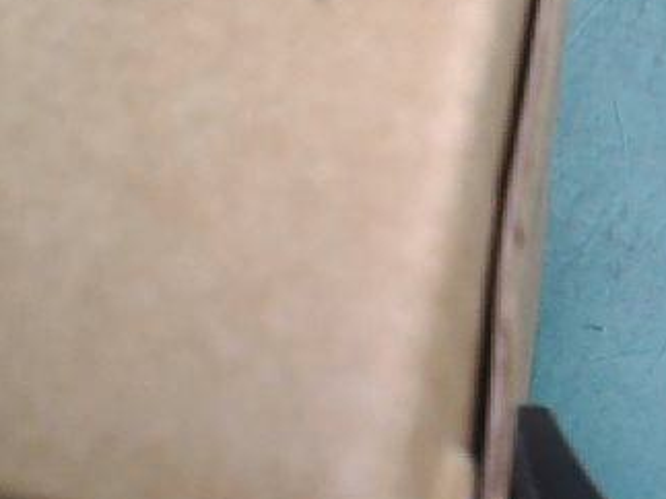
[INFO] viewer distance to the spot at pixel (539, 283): 11.6 inches
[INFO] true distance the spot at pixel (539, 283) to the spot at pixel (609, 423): 1.8 inches
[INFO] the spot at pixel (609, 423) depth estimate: 11.1 inches
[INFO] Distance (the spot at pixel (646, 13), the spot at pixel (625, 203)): 2.5 inches
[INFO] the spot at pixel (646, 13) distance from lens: 12.1 inches
